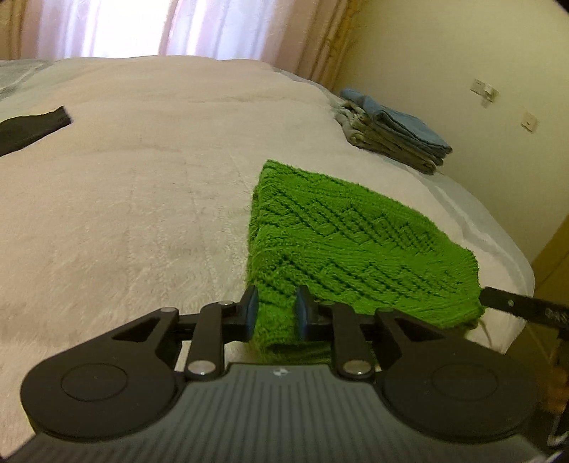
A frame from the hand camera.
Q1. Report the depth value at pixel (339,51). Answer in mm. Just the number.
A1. 1641

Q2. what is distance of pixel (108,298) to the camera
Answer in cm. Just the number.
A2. 16.8

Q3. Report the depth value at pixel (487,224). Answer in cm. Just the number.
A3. 54.2

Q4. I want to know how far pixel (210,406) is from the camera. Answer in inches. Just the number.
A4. 1.9

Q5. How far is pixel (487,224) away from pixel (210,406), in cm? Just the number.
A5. 74.2

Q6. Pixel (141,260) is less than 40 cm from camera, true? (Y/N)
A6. Y

